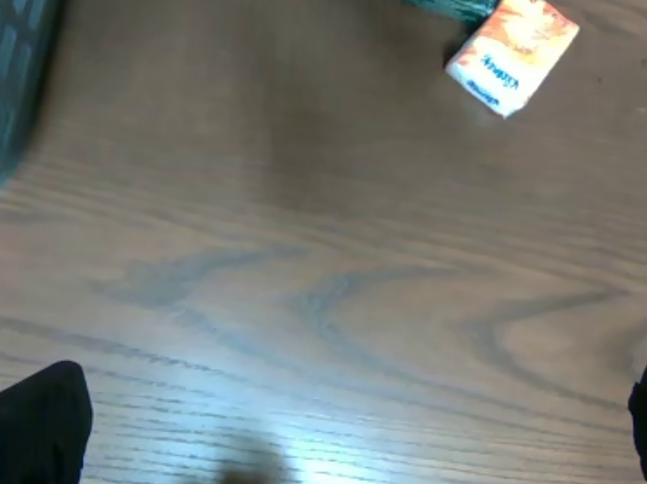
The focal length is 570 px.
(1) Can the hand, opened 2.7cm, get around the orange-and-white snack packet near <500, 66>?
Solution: No.
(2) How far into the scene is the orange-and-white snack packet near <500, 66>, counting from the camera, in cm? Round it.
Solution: 35cm.
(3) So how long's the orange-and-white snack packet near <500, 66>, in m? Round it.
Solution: 0.08m.
